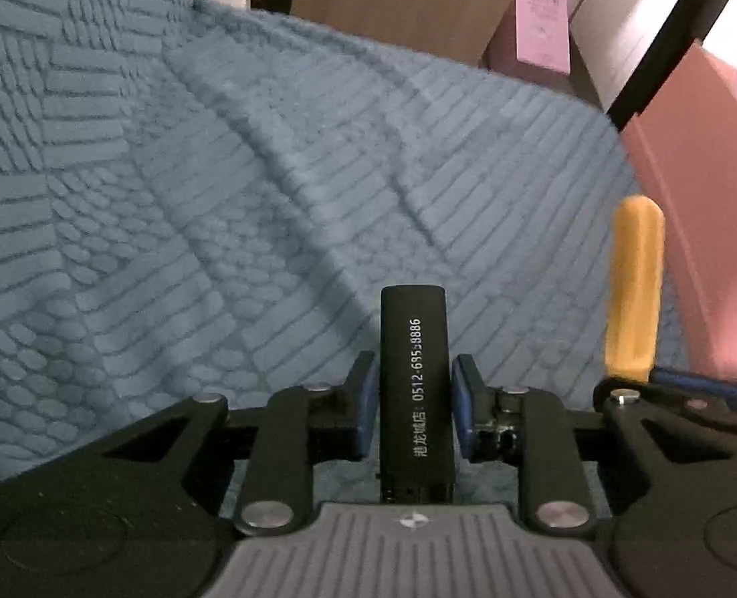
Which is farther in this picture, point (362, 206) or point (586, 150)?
point (586, 150)

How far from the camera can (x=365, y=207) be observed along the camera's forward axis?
267 mm

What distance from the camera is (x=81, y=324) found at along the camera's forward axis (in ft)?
0.62

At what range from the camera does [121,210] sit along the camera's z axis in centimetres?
22.9

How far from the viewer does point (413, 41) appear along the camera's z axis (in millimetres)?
904

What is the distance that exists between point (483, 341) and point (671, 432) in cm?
16.3

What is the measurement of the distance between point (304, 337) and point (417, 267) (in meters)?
0.07

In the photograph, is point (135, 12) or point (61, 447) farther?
point (135, 12)

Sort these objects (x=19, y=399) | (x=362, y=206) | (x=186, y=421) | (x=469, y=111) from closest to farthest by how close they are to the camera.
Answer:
(x=186, y=421), (x=19, y=399), (x=362, y=206), (x=469, y=111)

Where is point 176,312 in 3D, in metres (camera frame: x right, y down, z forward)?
(-0.086, 0.007, 0.212)

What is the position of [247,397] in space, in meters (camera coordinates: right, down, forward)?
(-0.051, 0.042, 0.203)

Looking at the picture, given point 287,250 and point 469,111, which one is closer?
point 287,250

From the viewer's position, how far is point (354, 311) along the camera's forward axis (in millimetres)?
230

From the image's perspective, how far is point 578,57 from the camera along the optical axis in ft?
3.76

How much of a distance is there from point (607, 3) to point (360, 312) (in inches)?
49.75

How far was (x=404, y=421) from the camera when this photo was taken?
146 millimetres

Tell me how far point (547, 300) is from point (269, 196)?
160 millimetres

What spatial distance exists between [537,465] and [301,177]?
212 mm

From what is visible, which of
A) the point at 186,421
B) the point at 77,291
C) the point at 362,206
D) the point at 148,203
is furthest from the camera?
the point at 362,206

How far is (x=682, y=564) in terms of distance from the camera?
0.05 m

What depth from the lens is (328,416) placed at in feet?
0.34

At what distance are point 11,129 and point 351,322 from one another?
18.3 centimetres

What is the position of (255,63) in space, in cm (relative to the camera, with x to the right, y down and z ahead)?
(-8.0, -15.7, 30.6)
